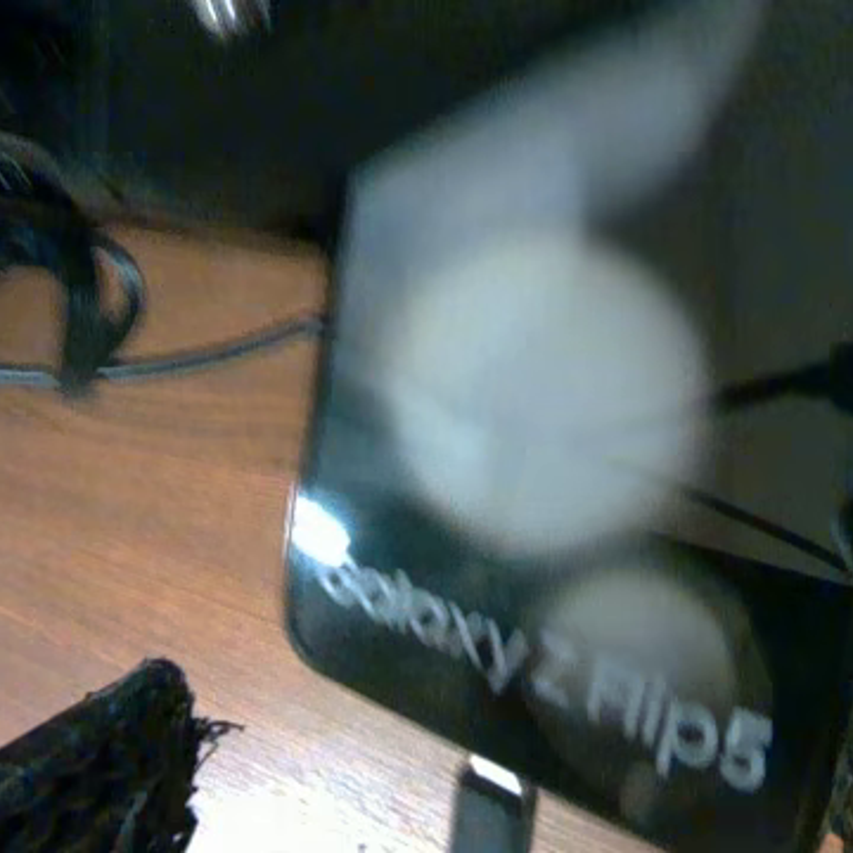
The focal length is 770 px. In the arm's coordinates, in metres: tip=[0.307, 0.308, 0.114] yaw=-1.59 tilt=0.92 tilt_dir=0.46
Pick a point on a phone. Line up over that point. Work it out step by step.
Phone: pixel (659, 247)
Where the gripper would land: (517, 706)
Gap right in the image ≈ 0.031 m
Gap up in the image ≈ 0.042 m
Image right, in the arm's axes = (cos(yaw), sin(yaw)) = (cos(-1.59), sin(-1.59)) = (-0.019, -1.000)
Image up, in the arm's axes = (-sin(yaw), cos(yaw)) = (1.000, -0.019)
Move = gap right * image right + gap up * image up = 0.031 * (-0.019, -1.000) + 0.042 * (1.000, -0.019) = (0.041, -0.032) m
New position = tip + move = (0.307, 0.308) + (0.041, -0.032) = (0.348, 0.276) m
Distance to move = sqrt(0.041^2 + (-0.032)^2) = 0.052 m
Lined up to begin with (within 0.02 m)? 0.052 >= 0.02, so no
